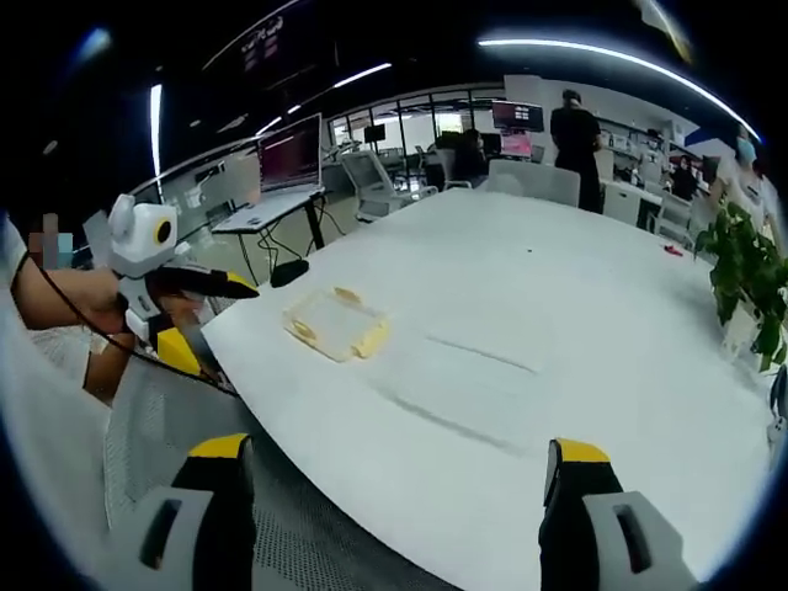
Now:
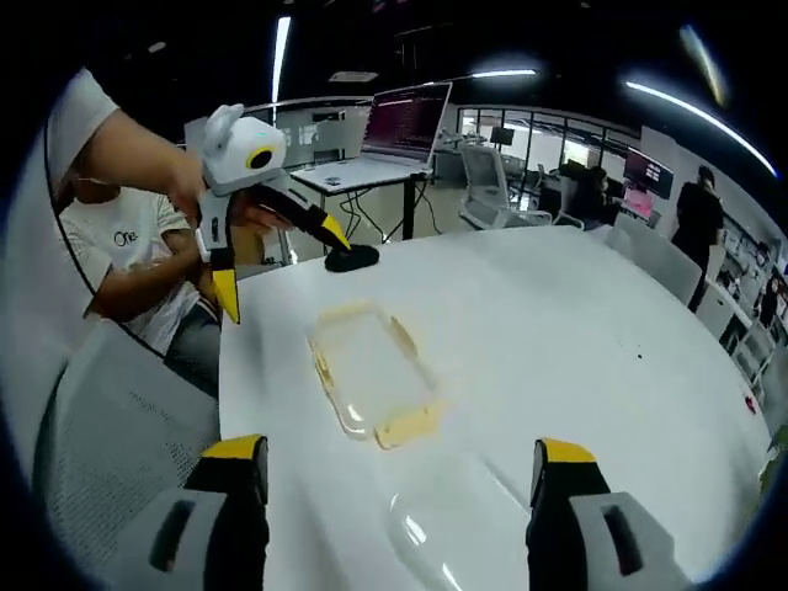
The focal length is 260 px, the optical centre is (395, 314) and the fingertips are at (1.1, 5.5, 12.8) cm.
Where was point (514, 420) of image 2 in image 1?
[447, 314]
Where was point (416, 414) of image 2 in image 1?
[375, 330]
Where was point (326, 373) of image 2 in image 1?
[309, 332]
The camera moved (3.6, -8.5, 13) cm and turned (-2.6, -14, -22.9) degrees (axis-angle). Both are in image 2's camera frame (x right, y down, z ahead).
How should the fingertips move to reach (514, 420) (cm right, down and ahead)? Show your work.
In image 1: (447, 314)
Lens distortion: too large to triangulate
Estimated depth: about 23.6 cm
Right of the camera: about 12.4 cm
Down from the camera: about 11.1 cm
Offset = (right, down, depth) - fingertips = (12.4, 11.1, 23.6) - (1.1, 5.5, 12.8) = (11.3, 5.6, 10.8) cm
Between the fingers? no
